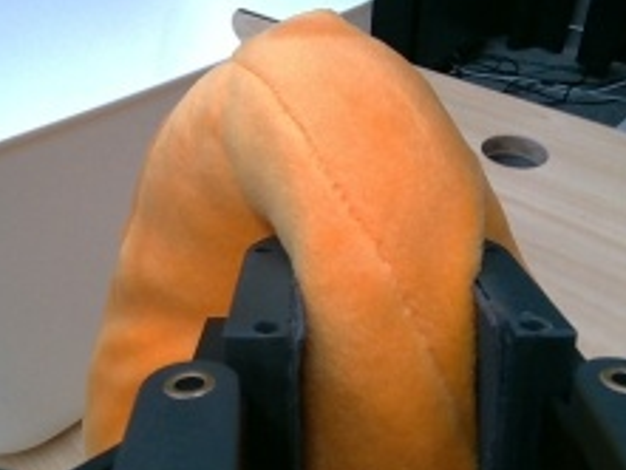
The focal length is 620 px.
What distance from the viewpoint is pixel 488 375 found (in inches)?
2.96

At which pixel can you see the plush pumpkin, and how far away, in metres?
[346,281], 0.077 metres

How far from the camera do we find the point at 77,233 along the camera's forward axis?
0.713ft

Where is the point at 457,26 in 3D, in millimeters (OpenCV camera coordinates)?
(441, -634, 1868)

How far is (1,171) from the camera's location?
7.23 inches

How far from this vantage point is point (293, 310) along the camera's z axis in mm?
76

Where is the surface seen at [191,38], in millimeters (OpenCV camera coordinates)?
(-79, -128, 402)

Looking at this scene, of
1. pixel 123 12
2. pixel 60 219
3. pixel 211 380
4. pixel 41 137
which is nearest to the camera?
pixel 211 380

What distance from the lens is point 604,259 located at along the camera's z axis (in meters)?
0.363

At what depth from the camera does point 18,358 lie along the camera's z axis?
0.753ft

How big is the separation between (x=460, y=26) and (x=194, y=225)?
1.966m

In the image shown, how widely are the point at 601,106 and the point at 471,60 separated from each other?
17.92 inches

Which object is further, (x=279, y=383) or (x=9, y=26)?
(x=9, y=26)

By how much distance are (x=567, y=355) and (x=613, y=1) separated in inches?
83.04

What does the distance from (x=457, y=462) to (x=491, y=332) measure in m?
0.018

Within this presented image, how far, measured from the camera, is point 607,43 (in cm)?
191.6

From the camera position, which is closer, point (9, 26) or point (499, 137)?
point (9, 26)

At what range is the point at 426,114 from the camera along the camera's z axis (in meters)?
0.086
